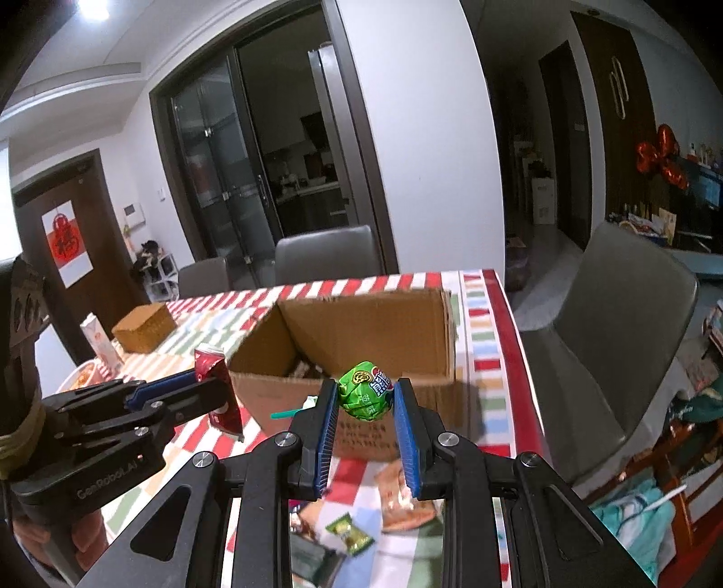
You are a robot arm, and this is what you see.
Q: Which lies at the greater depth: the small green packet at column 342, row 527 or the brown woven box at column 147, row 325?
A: The brown woven box
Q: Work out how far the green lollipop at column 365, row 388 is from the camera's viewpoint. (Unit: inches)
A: 5 inches
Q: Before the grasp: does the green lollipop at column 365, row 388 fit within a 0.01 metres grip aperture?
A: Nope
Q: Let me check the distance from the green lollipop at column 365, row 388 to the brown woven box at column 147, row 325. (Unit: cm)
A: 85 centimetres
